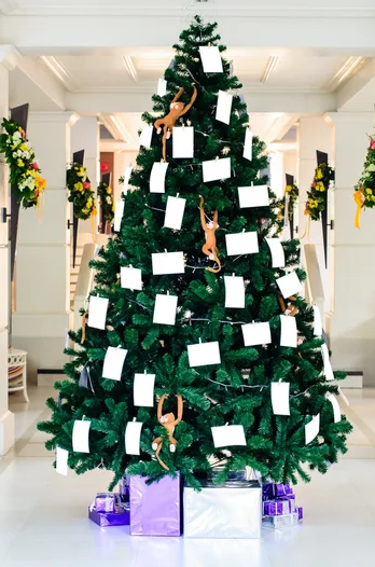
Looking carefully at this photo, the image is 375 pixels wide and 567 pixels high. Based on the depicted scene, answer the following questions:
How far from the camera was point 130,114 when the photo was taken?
35.9 ft

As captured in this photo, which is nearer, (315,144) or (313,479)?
(313,479)

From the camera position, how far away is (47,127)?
8.70 meters

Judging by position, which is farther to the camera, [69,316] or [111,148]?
[111,148]

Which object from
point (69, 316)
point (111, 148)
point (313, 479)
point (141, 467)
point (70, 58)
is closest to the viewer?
point (141, 467)

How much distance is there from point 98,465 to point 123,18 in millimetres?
2977

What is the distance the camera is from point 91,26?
5.73 m

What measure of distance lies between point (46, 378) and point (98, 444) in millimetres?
4797

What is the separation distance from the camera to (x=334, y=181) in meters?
8.80

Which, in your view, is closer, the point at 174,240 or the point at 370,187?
the point at 174,240

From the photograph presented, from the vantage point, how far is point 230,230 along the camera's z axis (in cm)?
406

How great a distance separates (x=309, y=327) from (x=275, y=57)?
3.48 m

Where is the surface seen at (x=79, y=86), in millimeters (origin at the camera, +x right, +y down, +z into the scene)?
(-1038, -1885, 8489)

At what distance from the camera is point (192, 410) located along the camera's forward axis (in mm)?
4209

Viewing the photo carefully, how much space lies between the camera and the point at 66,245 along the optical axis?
8916 millimetres

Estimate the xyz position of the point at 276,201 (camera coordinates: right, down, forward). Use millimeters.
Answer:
(426, -395, 4256)

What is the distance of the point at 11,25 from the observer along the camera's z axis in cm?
576

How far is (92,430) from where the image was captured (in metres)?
4.16

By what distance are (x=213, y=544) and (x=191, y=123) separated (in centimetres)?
195

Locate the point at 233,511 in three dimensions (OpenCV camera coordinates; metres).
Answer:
(0.21, 1.05, 4.13)

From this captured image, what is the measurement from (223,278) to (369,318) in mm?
5220

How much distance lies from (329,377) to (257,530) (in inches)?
30.7

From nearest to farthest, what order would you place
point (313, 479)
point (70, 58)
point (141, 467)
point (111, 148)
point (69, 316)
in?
point (141, 467) < point (313, 479) < point (70, 58) < point (69, 316) < point (111, 148)
